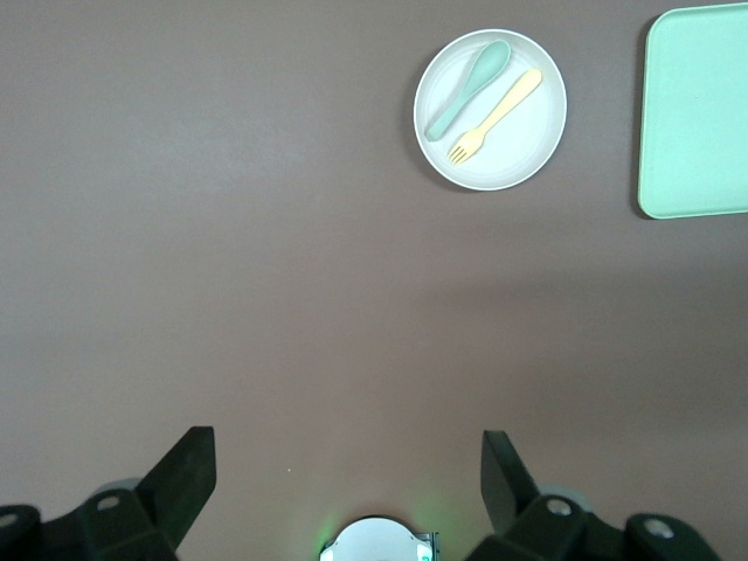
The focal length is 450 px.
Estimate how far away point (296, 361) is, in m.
0.69
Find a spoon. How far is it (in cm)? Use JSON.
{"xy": [492, 59], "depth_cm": 57.7}
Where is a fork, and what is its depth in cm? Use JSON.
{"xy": [469, 145], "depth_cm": 60.6}
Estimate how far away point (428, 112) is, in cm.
60.2
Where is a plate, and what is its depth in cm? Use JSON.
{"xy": [518, 146], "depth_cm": 61.4}
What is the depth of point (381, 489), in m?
0.73
